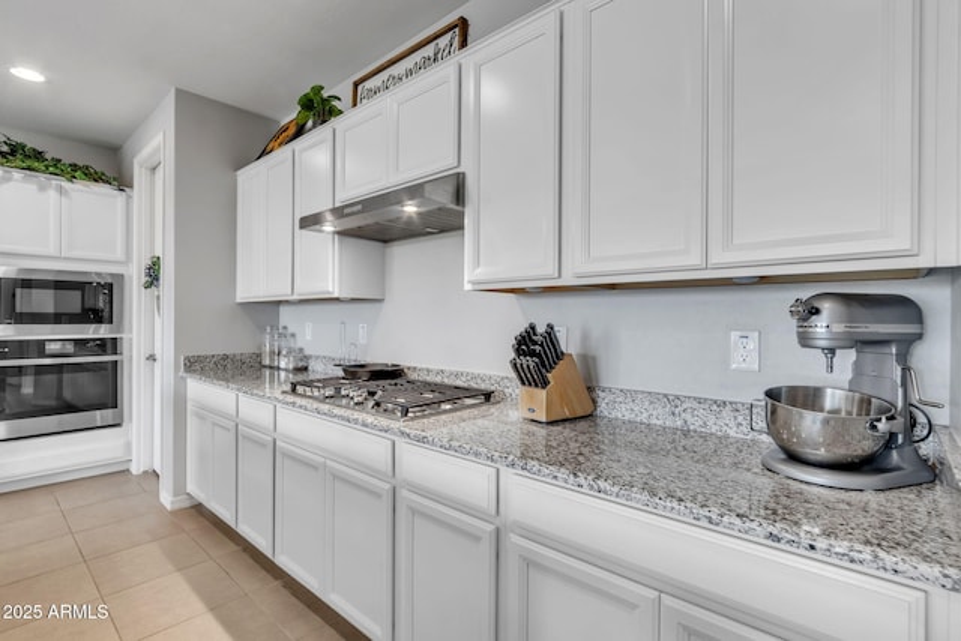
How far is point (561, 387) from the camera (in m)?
1.65
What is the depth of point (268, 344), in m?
3.46
